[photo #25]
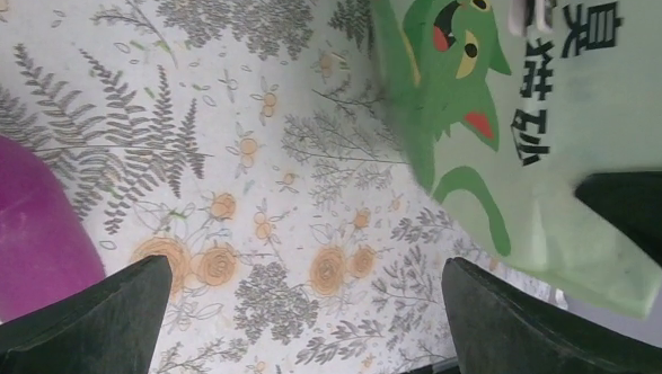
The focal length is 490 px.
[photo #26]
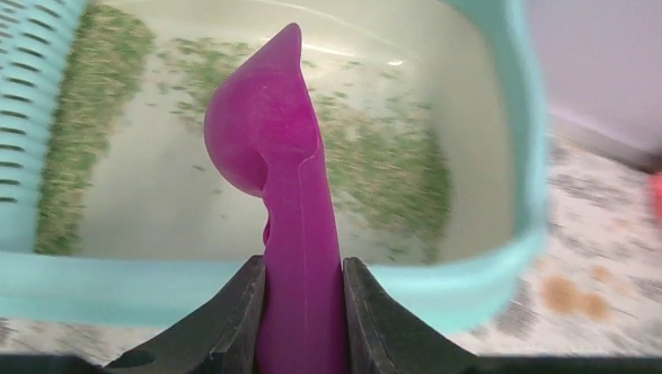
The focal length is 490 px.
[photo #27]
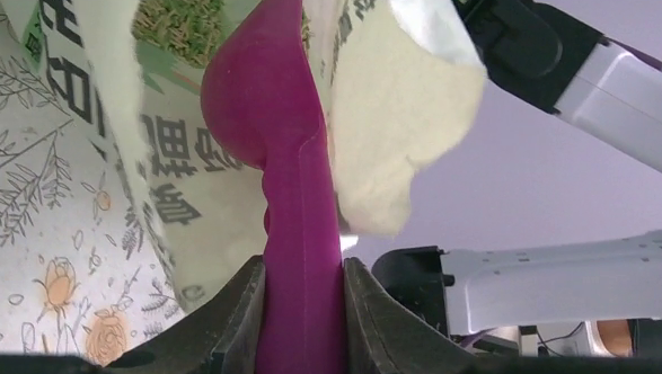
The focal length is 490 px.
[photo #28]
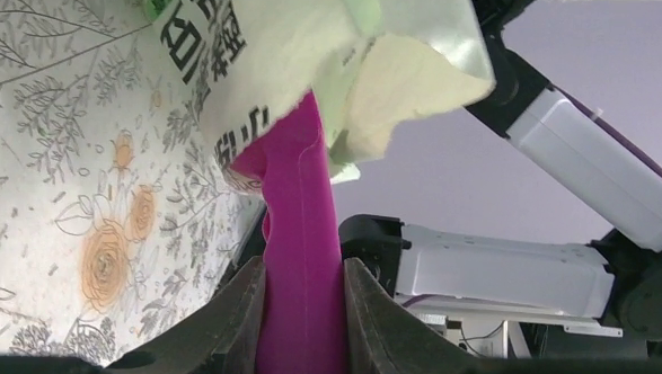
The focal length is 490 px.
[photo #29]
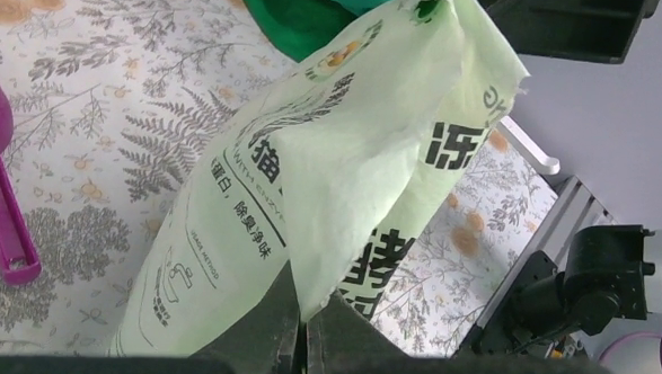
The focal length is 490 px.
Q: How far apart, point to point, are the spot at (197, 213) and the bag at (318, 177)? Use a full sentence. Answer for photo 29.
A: The vector from the spot at (197, 213) to the bag at (318, 177) has a length of 2.8in.
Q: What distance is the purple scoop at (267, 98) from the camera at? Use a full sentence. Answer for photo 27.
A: The distance between the camera and the purple scoop at (267, 98) comes out to 6.0in.
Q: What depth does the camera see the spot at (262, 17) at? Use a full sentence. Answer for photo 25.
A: The distance from the camera to the spot at (262, 17) is 12.8in.
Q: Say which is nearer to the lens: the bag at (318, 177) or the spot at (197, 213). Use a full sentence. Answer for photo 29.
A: Between the bag at (318, 177) and the spot at (197, 213), the one closer to the camera is the bag at (318, 177).
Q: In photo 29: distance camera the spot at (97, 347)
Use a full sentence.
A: The z-distance from the camera to the spot at (97, 347) is 13.0in.
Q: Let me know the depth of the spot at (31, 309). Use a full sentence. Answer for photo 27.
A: The camera sees the spot at (31, 309) at a depth of 6.7in.
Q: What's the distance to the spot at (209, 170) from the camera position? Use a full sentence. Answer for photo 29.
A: Looking through the camera, the spot at (209, 170) is about 6.6in away.
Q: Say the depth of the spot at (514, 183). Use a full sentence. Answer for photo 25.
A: The spot at (514, 183) is at a depth of 9.9in.
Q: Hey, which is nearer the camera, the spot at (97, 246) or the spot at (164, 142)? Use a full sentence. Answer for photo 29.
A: Looking at the spot at (97, 246) and the spot at (164, 142), the camera sits closer to the spot at (97, 246).
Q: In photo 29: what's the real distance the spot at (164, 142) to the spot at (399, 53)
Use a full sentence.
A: Between the spot at (164, 142) and the spot at (399, 53), the distance is 13.9in.
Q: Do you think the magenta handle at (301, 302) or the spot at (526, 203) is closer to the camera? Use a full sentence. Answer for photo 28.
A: From the camera's viewpoint, the closer of the magenta handle at (301, 302) and the spot at (526, 203) is the magenta handle at (301, 302).
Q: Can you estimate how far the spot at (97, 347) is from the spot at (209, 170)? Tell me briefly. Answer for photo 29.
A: Straight-line distance, the spot at (209, 170) to the spot at (97, 347): 9.3in.
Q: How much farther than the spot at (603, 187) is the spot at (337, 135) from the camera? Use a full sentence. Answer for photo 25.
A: Relative to the camera, the spot at (337, 135) is deeper than the spot at (603, 187) by 6.7in.
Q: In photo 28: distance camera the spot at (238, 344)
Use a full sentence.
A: From where the picture was taken, the spot at (238, 344) is about 3.2in away.
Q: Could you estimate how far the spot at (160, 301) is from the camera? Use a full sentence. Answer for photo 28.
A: Along the camera's viewing axis, the spot at (160, 301) is 11.0in out.
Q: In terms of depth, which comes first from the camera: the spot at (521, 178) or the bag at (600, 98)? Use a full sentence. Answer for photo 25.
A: Of the spot at (521, 178) and the bag at (600, 98), the one in front from the camera's view is the bag at (600, 98).
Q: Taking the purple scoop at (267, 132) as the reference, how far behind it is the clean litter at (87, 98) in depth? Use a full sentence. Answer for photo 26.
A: The distance from the camera to the clean litter at (87, 98) minus the distance to the purple scoop at (267, 132) comes out to 10.0in.
